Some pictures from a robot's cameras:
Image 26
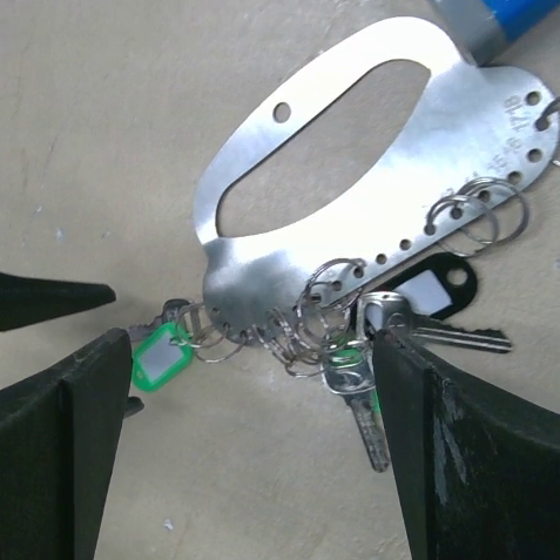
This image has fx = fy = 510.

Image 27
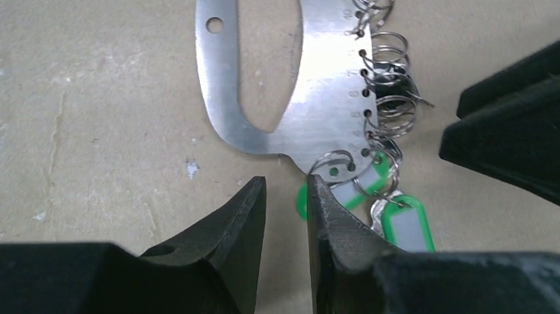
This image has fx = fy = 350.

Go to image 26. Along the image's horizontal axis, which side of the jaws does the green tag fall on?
Left
